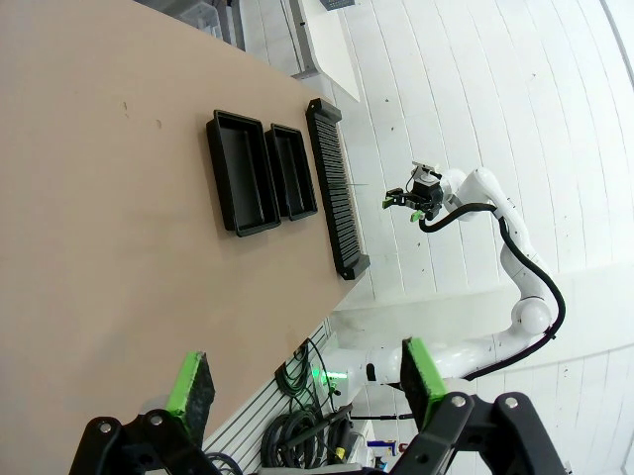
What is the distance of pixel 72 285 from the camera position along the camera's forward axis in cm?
27.6

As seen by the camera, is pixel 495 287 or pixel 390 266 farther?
pixel 390 266

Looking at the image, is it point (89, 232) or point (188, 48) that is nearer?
point (89, 232)

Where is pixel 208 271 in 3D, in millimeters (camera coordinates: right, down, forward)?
(-144, 40, 468)

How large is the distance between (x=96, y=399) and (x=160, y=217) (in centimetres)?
22.0

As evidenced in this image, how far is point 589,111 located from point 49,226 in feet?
7.46

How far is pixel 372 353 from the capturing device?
3.420 feet

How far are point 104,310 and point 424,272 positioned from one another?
1935 mm

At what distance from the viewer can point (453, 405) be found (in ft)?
0.33

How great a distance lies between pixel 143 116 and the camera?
38.2cm

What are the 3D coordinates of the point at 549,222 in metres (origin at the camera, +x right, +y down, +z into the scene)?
(1.295, -0.111, 1.697)

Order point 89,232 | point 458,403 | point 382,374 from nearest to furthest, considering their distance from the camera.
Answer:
1. point 458,403
2. point 89,232
3. point 382,374

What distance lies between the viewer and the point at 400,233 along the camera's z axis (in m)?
2.06

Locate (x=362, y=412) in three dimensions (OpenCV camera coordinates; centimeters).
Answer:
(31.7, 116.6, 225.6)

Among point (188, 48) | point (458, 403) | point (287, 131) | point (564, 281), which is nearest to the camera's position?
point (458, 403)

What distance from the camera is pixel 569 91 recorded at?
1.51 m

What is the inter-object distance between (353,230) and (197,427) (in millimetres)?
941

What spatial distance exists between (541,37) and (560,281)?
4.580 feet

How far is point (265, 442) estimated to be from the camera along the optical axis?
73.5 centimetres

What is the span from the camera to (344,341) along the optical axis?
2230 millimetres

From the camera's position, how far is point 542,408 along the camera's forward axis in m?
1.83

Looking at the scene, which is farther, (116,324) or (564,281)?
(564,281)

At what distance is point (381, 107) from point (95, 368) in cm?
199.0
